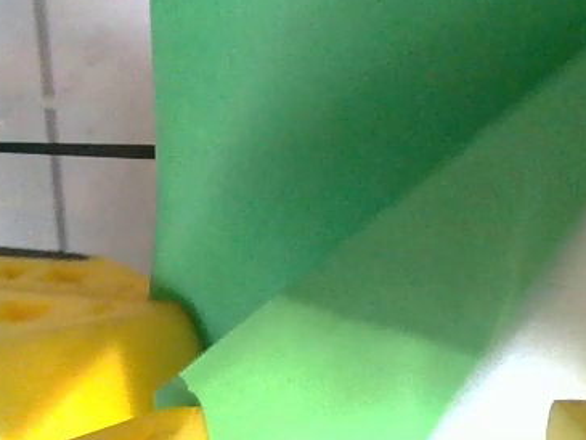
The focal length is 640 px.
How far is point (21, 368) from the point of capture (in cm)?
10.1

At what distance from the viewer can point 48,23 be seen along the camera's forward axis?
206 mm

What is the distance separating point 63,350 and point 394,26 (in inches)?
3.01

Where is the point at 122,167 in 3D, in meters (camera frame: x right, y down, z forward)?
(-0.048, -0.015, 0.187)

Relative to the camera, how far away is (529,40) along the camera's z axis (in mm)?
94

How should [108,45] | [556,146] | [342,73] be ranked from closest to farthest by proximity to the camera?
[556,146], [342,73], [108,45]

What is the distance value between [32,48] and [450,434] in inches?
7.08

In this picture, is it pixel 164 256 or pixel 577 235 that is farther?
pixel 164 256

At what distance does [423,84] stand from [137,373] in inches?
2.74

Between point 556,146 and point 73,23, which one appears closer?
point 556,146

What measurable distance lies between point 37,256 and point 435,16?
0.319ft

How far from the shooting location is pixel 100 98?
19.0 centimetres

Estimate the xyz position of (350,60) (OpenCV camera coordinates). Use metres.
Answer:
(0.011, -0.029, 0.115)

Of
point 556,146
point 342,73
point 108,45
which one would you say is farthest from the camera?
point 108,45

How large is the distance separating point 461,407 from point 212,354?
47 millimetres

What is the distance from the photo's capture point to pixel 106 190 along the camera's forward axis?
0.643 feet

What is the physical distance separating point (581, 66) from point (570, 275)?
0.033 meters

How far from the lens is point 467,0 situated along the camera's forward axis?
99 mm

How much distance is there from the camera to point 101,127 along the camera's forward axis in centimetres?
19.3

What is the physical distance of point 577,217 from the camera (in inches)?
3.73

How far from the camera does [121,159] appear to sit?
187 mm

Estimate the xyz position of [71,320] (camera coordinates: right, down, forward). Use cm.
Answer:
(-3.6, 1.6, 10.9)

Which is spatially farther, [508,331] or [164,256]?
[164,256]
